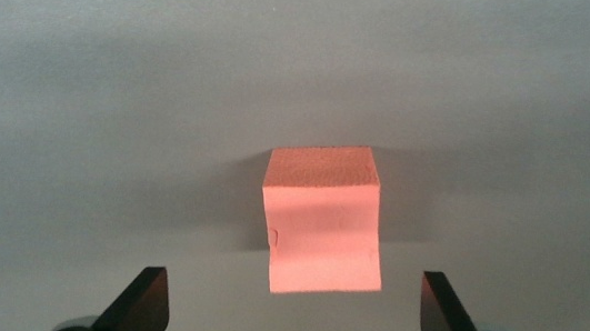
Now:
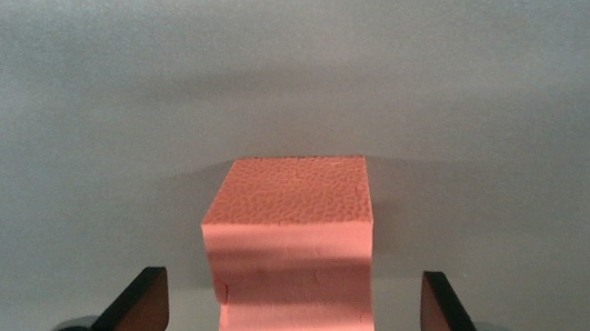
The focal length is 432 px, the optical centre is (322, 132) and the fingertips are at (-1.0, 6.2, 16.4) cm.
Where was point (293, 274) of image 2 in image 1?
[324, 222]
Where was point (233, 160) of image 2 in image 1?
[272, 149]
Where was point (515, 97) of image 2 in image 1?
[486, 101]
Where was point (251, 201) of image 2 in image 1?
[293, 174]
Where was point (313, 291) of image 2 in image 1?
[338, 235]
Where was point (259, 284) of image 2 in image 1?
[300, 230]
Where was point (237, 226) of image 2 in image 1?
[287, 188]
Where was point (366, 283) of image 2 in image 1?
[374, 230]
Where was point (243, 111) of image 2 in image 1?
[281, 112]
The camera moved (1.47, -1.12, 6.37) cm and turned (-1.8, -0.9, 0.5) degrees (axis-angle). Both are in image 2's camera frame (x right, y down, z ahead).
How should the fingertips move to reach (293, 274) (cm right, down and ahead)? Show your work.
Match in image 1: (324, 222)
Lens distortion: small
Without the rotation = (324, 222) rotated by (1.8, 0.9, -0.5) degrees = (331, 208)
Disparity in y = 208 - 274 = -66 px
Pixels from centre = 208 - 132 = 76 px
Depth = (focal length · move down - pixels from centre · move ahead) / disparity = (432 · (-1.12) - 76 · 6.37) / (-66) = (-483.84 - 484.12) / (-66) = -967.96 / (-66) = 14.7 cm
Right of the camera = (x - centre x) · depth / focal length = (293 - 322) · 14.7 / 432 = -1.0 cm
Down from the camera = (y - centre y) · depth / focal length = (274 - 132) · 14.7 / 432 = 4.8 cm
From the fingertips = (right, down, depth) - fingertips = (-1.0, 4.8, 14.7) - (-1.0, 6.2, 16.4) = (0.0, -1.4, -1.7) cm
Between the fingers? maybe
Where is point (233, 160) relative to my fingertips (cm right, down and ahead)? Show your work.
Match in image 1: (272, 149)
Lens distortion: small
Without the rotation = (272, 149) rotated by (1.8, 0.9, -0.5) degrees = (279, 136)
Disparity in x = 279 - 233 = 46 px
Pixels from centre = 279 - 322 = -43 px
Depth = (focal length · move right - pixels from centre · move ahead) / disparity = (432 · 1.47 - (-43) · 6.37) / 46 = (635.04 - (-273.91)) / 46 = 908.95 / 46 = 19.8 cm
Right of the camera = (x - centre x) · depth / focal length = (233 - 322) · 19.8 / 432 = -4.1 cm
Down from the camera = (y - centre y) · depth / focal length = (160 - 132) · 19.8 / 432 = 1.3 cm
From the fingertips = (right, down, depth) - fingertips = (-4.1, 1.3, 19.8) - (-1.0, 6.2, 16.4) = (-3.1, -4.9, 3.4) cm
Between the fingers? no
